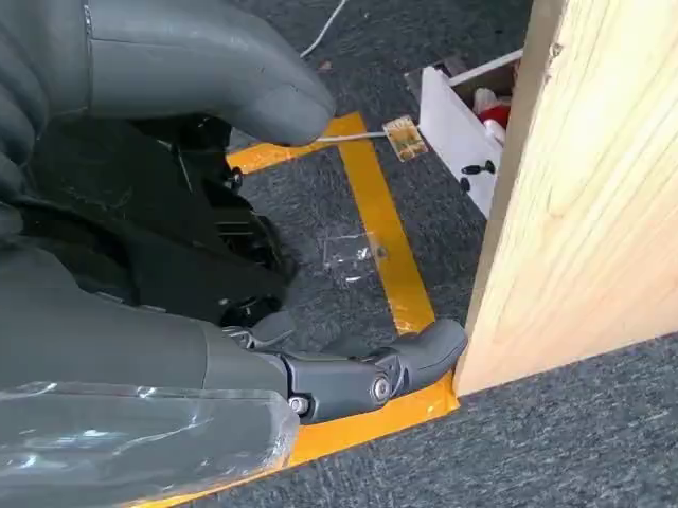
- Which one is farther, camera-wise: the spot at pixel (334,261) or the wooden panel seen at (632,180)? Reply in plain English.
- That's the spot at pixel (334,261).
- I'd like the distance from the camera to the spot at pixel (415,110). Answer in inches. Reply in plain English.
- 36.2 inches from the camera.
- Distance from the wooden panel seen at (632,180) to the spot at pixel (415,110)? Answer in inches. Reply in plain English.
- It comes to 29.6 inches.
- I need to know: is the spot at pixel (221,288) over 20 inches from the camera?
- no
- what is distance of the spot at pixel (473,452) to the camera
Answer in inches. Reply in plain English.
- 24.2 inches, roughly.
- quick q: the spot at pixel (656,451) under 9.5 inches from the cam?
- no
